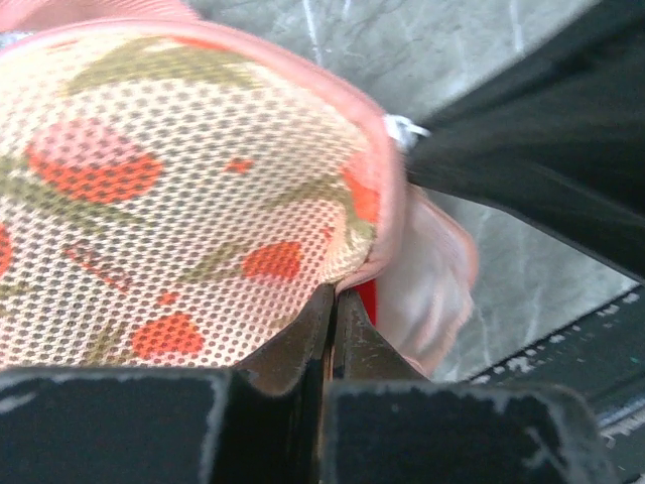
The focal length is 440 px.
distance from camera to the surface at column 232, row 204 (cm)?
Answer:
12.3 centimetres.
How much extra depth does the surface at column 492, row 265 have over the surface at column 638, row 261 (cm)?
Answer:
9.9 centimetres.
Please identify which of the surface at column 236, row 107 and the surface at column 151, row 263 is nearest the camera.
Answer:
The surface at column 236, row 107.
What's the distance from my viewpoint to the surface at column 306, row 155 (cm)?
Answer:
11.6 centimetres.
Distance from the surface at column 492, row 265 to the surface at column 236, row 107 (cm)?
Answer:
13.5 centimetres.
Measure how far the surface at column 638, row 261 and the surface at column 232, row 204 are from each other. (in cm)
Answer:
10.1 centimetres.
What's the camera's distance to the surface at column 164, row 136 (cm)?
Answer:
10.9 centimetres.
